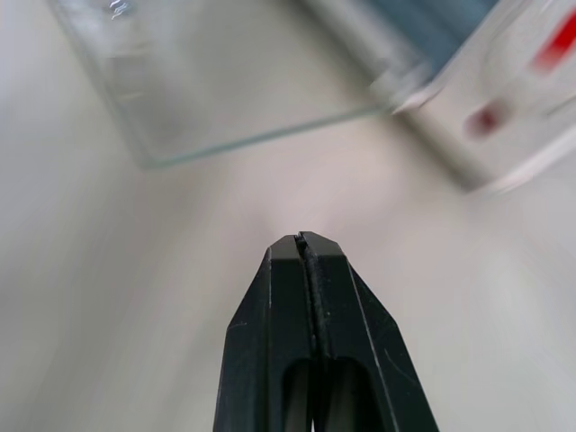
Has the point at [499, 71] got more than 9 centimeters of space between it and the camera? Yes
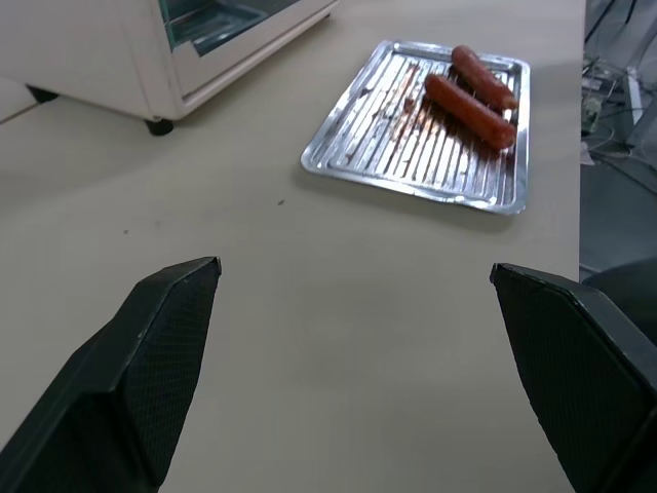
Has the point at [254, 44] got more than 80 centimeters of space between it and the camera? No
